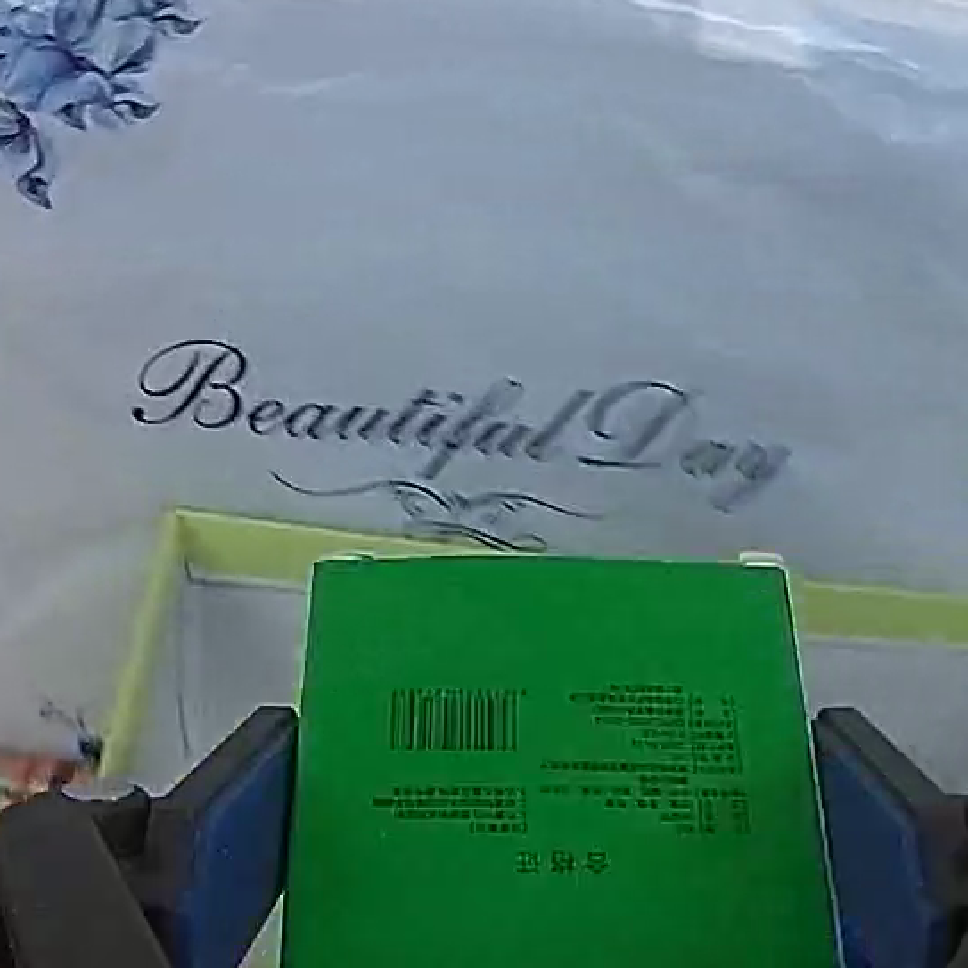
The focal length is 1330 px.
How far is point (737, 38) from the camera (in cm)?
30.8
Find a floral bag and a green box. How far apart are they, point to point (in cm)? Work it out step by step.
Floral bag: at (435, 259), depth ≈ 32.6 cm
Green box: at (560, 812), depth ≈ 13.2 cm
Difference across the image ≈ 8.4 cm
Depth difference = 32.6 − 13.2 = 19.4 cm
Distance = √(difference across the image² + depth difference²) = √(8.4² + 19.4²) = 21.1 cm
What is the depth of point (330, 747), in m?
0.135
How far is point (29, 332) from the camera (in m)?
0.323
